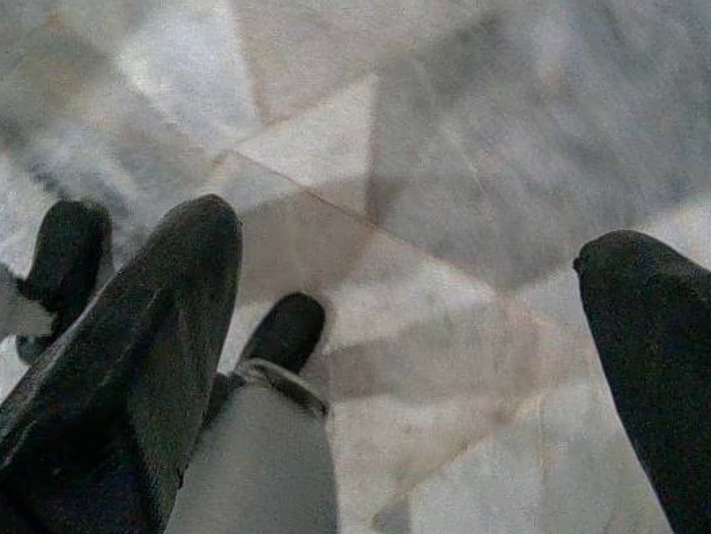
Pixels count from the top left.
The camera depth at the spot at pixel <417, 507> is 68.2 cm.
A string stretched from the spot at pixel <191, 83> to the spot at pixel <417, 507> would measure 57.6 cm.
Seen from the camera, the spot at pixel <321, 314> lies at a depth of 66.8 cm.
In camera coordinates, the spot at pixel <554, 157> has a depth of 64.6 cm.
Measured point to point, the spot at pixel <598, 66> and the spot at pixel <27, 18> are 67.9 cm apart.
From the viewpoint of this photo, the spot at pixel <27, 18> is 64.0 cm away.
The range from the camera to the spot at pixel <571, 415> is 67.4 cm.
